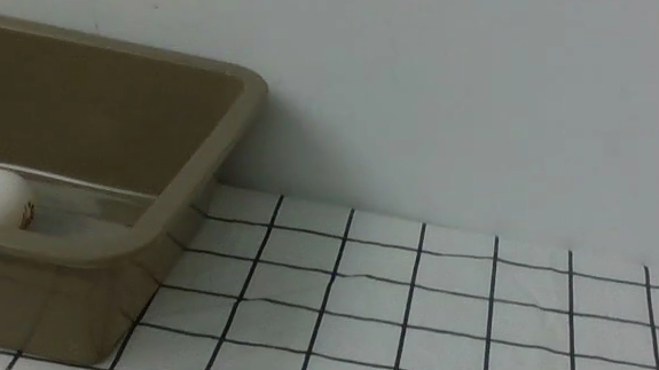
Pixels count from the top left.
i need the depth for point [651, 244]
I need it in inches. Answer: 26.2
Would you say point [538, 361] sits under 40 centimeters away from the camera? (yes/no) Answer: no
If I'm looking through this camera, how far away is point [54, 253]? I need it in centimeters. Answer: 47.2
